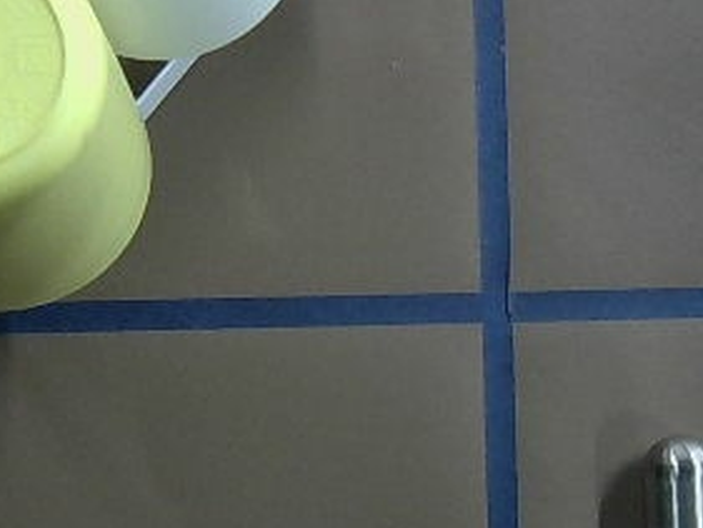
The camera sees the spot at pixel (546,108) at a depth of 37.6 centimetres.
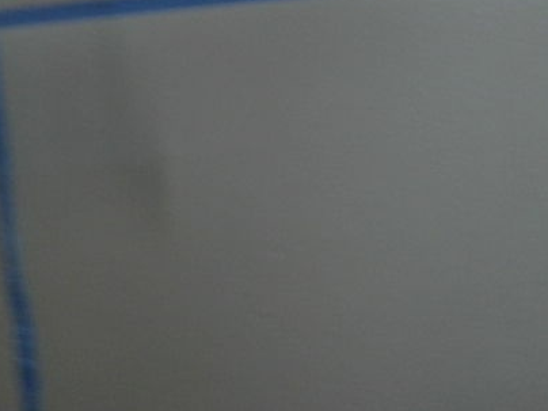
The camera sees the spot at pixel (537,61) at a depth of 33.4 centimetres.
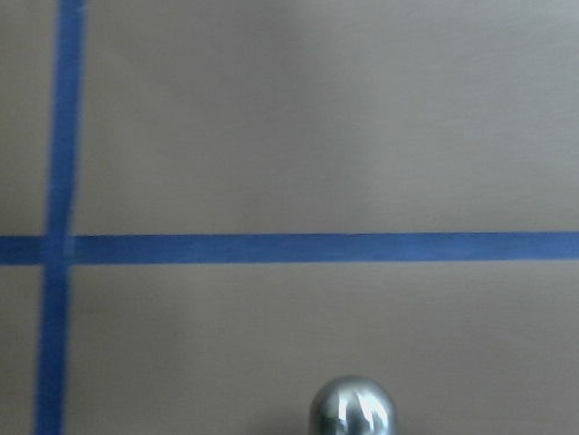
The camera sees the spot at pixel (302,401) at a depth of 17.6 centimetres.
